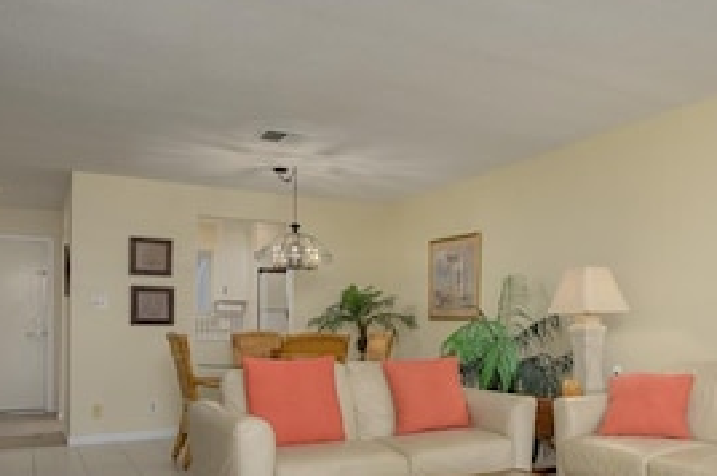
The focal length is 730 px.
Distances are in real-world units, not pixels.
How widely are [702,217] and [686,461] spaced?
168cm

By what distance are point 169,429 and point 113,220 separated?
6.25ft

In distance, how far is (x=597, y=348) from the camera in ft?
14.2

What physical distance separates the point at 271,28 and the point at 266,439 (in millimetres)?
1778

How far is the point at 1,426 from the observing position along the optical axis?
773 cm

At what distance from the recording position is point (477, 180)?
6.32 m

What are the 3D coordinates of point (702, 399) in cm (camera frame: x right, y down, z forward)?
(174, 82, 336)

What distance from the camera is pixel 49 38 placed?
3804mm

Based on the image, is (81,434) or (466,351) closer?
(466,351)

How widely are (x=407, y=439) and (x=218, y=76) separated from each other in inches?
83.6

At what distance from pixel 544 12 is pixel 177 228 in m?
4.82

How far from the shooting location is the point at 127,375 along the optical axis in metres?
6.90

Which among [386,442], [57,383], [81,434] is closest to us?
[386,442]

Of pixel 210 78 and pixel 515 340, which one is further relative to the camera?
pixel 515 340

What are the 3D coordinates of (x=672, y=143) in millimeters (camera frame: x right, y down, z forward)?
(1917, -588, 4215)

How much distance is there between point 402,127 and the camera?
16.2 ft

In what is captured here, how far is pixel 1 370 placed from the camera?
875 cm

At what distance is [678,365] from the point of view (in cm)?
397

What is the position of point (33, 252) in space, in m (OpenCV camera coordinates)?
(-3.35, 0.23, 8.98)

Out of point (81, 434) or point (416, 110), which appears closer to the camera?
point (416, 110)

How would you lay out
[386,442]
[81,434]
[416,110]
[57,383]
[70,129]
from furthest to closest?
[57,383] > [81,434] > [70,129] > [416,110] > [386,442]

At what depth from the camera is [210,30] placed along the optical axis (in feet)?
11.6

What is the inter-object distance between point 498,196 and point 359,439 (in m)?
2.88
